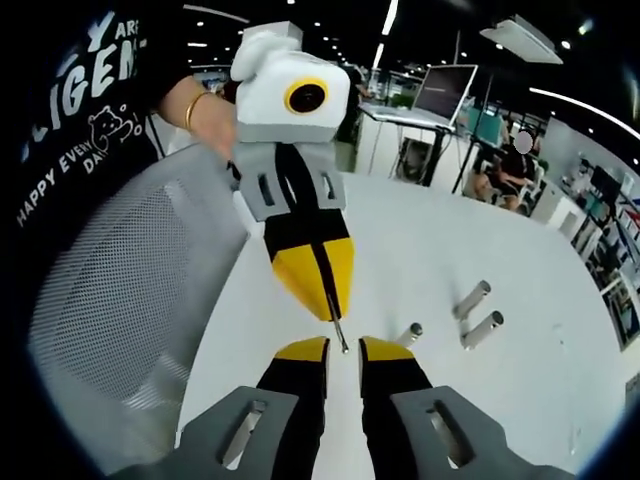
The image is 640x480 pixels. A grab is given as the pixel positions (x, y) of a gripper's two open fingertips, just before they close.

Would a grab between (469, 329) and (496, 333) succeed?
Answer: Yes

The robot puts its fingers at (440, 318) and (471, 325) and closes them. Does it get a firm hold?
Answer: No

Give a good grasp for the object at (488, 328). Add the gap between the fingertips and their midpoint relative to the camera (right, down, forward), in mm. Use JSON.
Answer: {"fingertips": [[474, 317], [491, 343]], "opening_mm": 42, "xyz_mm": [177, 102, 189]}

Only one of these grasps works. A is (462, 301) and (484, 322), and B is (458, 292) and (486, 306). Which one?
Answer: B

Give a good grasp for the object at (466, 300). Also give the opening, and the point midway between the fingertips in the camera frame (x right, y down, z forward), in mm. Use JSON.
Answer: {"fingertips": [[462, 290], [482, 311]], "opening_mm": 42, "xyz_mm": [178, 73, 221]}

